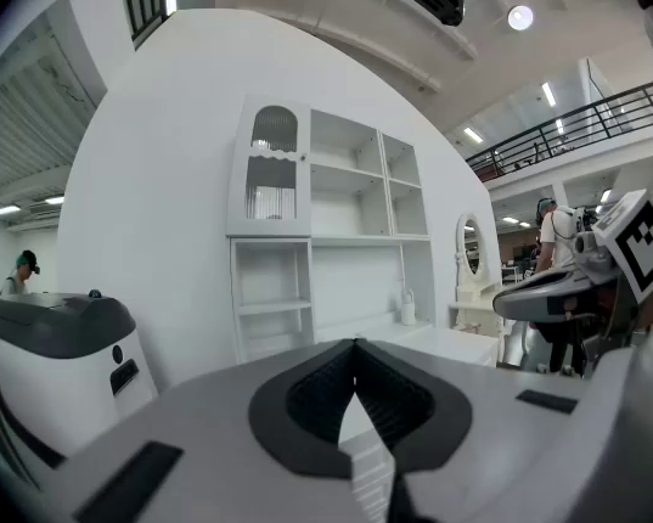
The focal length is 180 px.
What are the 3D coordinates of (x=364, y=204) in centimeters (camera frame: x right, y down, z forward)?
(21.6, -33.0, 102.2)

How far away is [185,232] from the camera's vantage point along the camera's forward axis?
747mm

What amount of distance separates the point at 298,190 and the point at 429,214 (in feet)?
3.71

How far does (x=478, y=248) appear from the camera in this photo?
1632 millimetres

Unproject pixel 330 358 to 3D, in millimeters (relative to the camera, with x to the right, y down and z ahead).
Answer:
(1, 51, 91)

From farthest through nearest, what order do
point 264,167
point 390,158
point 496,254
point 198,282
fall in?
point 496,254 > point 390,158 > point 198,282 > point 264,167

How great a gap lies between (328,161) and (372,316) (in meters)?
0.96

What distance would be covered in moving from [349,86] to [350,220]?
116.2 centimetres

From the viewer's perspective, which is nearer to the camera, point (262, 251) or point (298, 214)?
point (298, 214)

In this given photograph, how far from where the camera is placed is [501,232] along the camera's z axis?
16.320 feet

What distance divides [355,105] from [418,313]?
156.5cm

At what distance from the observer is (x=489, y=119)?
294.2cm

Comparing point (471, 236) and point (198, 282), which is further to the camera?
point (471, 236)

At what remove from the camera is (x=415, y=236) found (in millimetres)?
894

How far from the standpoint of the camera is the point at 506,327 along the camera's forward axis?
94.5cm

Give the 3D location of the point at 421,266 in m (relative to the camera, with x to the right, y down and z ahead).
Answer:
(0.570, 0.038, 1.021)

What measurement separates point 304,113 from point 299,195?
16.42 inches

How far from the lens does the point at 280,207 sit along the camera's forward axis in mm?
651

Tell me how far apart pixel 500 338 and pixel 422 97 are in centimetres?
594.5

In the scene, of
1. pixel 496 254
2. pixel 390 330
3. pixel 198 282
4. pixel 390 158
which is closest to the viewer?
pixel 198 282

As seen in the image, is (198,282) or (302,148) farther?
(198,282)

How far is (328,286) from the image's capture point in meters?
0.98

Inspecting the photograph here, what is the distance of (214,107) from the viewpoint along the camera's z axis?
78.7 centimetres
